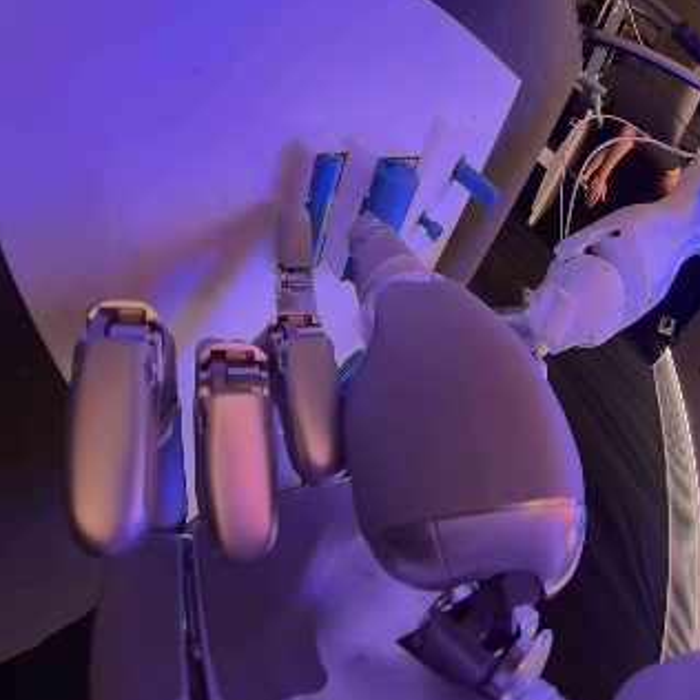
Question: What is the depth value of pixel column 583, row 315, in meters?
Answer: 0.279 m

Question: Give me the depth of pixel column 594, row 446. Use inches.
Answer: 50.8 in

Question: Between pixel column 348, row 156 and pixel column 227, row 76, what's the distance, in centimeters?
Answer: 6.2 cm

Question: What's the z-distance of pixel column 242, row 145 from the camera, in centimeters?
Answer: 9.4 cm

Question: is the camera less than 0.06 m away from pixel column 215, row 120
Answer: No

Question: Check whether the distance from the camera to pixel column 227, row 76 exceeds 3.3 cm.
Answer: Yes

